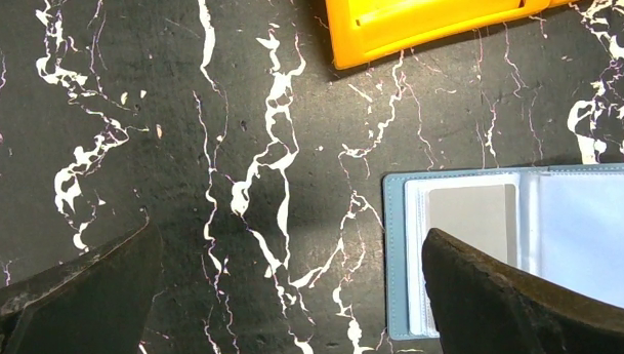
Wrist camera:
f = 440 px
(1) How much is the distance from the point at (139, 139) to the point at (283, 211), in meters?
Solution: It comes to 0.098 m.
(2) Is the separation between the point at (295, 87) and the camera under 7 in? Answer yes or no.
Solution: No
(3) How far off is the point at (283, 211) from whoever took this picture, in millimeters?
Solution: 273 mm, roughly.
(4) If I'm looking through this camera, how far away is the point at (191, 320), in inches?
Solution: About 10.8 in from the camera.
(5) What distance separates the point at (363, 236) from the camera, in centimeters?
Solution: I'd estimate 27.6 cm.
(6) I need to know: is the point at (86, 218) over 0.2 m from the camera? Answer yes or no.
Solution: Yes
